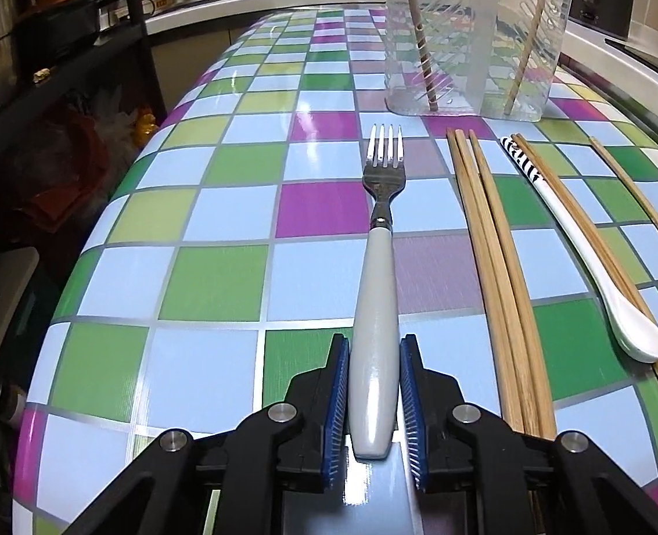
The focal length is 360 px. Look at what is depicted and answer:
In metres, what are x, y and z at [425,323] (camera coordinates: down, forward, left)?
(0.023, 0.139, -0.039)

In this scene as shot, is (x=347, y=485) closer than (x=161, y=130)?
Yes

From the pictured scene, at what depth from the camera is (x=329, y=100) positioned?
28.3 centimetres

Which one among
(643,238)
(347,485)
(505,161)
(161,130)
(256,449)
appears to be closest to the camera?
(256,449)

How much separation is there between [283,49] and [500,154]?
33.2cm

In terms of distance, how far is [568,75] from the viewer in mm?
333

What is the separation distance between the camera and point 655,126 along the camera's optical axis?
251mm

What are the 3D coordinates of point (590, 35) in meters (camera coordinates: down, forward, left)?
(-0.400, 0.389, -0.432)

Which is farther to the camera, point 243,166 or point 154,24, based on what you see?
point 154,24

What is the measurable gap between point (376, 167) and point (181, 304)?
0.134 meters

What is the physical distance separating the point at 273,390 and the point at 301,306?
39 millimetres

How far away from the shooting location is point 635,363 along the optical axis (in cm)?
11.0

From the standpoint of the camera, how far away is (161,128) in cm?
27.6

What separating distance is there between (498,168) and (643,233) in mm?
108

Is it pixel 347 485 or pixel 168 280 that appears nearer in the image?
pixel 347 485

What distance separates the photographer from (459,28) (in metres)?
0.205

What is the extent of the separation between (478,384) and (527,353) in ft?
0.077

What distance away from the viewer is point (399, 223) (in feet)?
0.584

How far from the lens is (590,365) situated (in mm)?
115

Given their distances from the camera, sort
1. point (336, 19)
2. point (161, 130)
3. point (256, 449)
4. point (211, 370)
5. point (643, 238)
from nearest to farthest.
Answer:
1. point (256, 449)
2. point (211, 370)
3. point (643, 238)
4. point (161, 130)
5. point (336, 19)

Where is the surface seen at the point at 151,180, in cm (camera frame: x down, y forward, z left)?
(-5.6, 21.4, 12.0)

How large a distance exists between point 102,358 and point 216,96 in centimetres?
26.0

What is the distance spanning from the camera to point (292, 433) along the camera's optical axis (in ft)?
0.233
